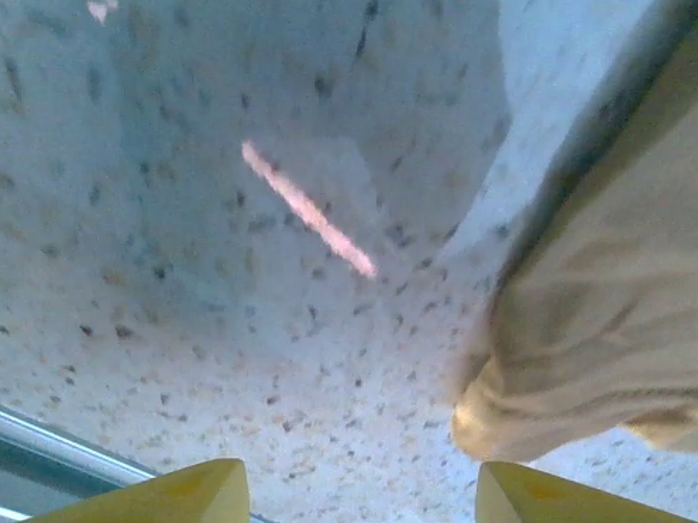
distance camera to the spot at pixel (310, 220): 0.09 meters.
the spot at pixel (241, 2) observed depth: 0.07 meters.
the spot at pixel (28, 152) / the spot at pixel (148, 310) distance: 0.03 meters.
the spot at pixel (79, 81) distance from lens: 0.07 meters.
Distance (the spot at pixel (298, 199), the spot at pixel (79, 81)): 0.03 meters.
real distance the spot at pixel (310, 220) to the spot at pixel (241, 2): 0.03 meters.
the spot at pixel (148, 310) vs the spot at pixel (28, 152) farther: The spot at pixel (148, 310).
sensor-to-spot at pixel (126, 81) distance: 0.07 meters.
